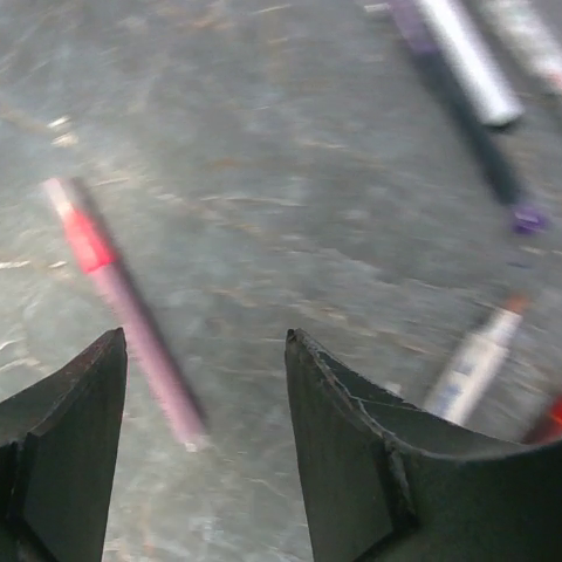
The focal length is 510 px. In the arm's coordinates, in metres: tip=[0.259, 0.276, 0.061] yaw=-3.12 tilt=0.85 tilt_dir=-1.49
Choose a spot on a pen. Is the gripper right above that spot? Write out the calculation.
Pen: at (95, 254)
Going straight down, the gripper lands at: (215, 319)
Offset right in the image ~ -0.048 m
Offset up in the image ~ 0.025 m
Image right, in the arm's axes = (cos(yaw), sin(yaw)) = (cos(-3.12), sin(-3.12)) = (-1.000, -0.022)
Image up, in the arm's axes = (-sin(yaw), cos(yaw)) = (0.022, -1.000)
Move = offset right * image right + offset up * image up = -0.048 * (-1.000, -0.022) + 0.025 * (0.022, -1.000) = (0.049, -0.024) m
Goal = tip + move = (0.259, 0.276) + (0.049, -0.024) = (0.308, 0.252) m
Length of the move = sqrt(0.049**2 + (-0.024)**2) = 0.055 m
Lined up (within 0.02 m)? 0.055 >= 0.02, so no
